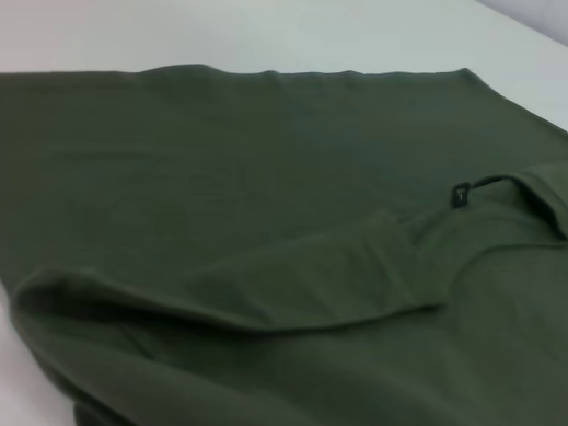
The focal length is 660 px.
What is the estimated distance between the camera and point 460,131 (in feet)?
1.849

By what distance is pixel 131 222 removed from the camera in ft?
1.131

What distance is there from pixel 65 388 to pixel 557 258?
30.3 centimetres

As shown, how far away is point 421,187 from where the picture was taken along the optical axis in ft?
1.506

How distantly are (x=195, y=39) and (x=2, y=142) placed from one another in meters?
0.253

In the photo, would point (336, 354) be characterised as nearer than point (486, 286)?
Yes

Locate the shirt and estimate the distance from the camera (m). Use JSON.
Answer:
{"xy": [274, 287], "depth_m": 0.322}

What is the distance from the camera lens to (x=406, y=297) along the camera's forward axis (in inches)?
13.46

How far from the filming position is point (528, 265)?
1.309 ft

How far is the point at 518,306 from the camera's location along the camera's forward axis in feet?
1.174

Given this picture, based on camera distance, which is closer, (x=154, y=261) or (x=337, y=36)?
(x=154, y=261)

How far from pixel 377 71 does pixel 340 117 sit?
13.9 centimetres

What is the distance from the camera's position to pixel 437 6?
0.944 m

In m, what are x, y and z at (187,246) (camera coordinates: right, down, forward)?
(-0.049, 0.017, 0.339)

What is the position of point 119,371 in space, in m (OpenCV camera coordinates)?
(-0.062, 0.060, 0.251)

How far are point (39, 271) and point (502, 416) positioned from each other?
209 millimetres

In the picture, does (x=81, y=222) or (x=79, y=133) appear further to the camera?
(x=79, y=133)

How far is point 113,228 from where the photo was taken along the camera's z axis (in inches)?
13.25
